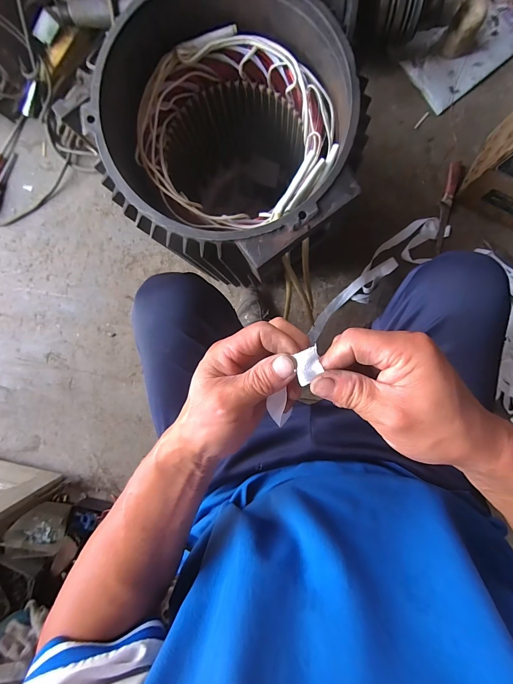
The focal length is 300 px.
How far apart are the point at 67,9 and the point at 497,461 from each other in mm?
1172

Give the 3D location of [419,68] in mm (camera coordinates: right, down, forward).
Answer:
(441, -736, 779)

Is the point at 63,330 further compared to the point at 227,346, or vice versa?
the point at 63,330

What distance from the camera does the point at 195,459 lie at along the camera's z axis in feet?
0.81

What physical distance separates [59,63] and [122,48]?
0.63m

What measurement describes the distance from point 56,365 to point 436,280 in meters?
0.96

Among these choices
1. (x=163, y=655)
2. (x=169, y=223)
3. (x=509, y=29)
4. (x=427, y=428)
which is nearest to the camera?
(x=427, y=428)

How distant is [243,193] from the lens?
83.0 centimetres

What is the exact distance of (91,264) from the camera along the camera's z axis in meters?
0.88

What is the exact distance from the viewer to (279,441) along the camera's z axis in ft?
1.28

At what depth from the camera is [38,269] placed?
2.931 feet

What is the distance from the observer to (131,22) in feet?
1.30

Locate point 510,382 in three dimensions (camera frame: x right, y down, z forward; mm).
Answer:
(660, 103, 760)

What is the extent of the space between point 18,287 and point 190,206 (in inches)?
28.56

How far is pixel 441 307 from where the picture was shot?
1.105 ft

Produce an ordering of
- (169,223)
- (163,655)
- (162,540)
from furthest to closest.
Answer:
1. (169,223)
2. (162,540)
3. (163,655)

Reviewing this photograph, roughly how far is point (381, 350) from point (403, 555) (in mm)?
182

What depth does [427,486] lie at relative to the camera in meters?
0.32

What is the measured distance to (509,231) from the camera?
764 millimetres

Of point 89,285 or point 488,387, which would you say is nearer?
point 488,387

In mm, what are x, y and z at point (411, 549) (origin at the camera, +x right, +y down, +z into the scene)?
(129, 172, 250)

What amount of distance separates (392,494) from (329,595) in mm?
128

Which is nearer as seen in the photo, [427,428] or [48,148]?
[427,428]
